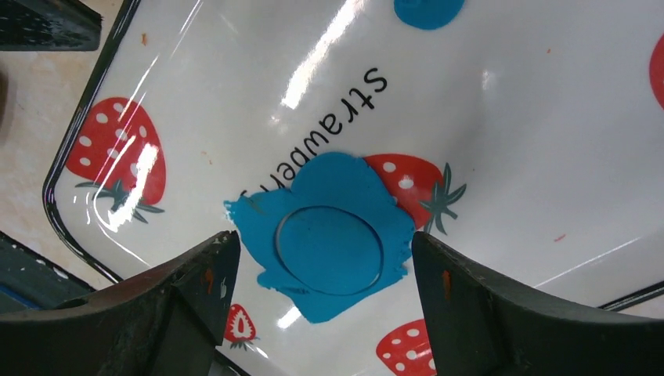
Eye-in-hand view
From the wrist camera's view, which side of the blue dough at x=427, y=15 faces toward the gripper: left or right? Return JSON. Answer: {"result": "left"}
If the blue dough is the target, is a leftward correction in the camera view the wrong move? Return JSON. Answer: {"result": "yes"}
